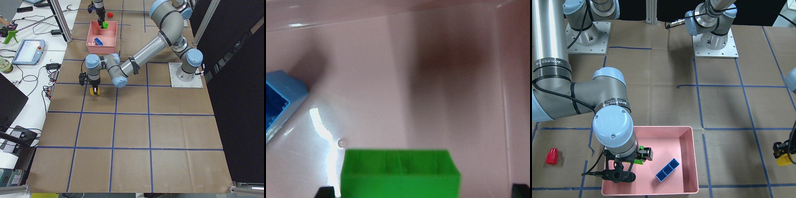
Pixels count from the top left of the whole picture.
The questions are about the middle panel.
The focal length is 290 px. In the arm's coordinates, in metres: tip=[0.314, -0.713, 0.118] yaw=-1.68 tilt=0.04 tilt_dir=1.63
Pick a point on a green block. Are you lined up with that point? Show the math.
Green block: at (399, 189)
Where the gripper would land: (422, 193)
Gap right in the picture ~ -0.011 m
Gap up in the picture ~ 0.009 m
Picture right, in the arm's axes = (cos(yaw), sin(yaw)) = (cos(-1.68), sin(-1.68)) = (-0.109, -0.994)
Picture up, in the arm's axes = (-sin(yaw), cos(yaw)) = (0.994, -0.109)
Move = gap right * picture right + gap up * picture up = -0.011 * (-0.109, -0.994) + 0.009 * (0.994, -0.109) = (0.010, 0.010) m
New position = tip + move = (0.314, -0.713) + (0.010, 0.010) = (0.324, -0.703) m
Length of the move = sqrt(0.010**2 + 0.010**2) = 0.014 m
Lined up (within 0.02 m)? 0.014 < 0.02, so yes
